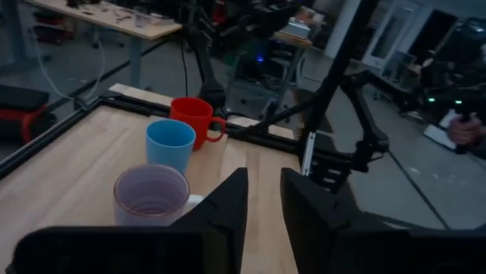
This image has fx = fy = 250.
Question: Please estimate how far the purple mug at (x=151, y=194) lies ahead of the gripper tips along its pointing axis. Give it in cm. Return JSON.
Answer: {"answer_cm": 18.2}

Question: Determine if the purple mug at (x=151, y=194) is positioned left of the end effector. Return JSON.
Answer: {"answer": true}

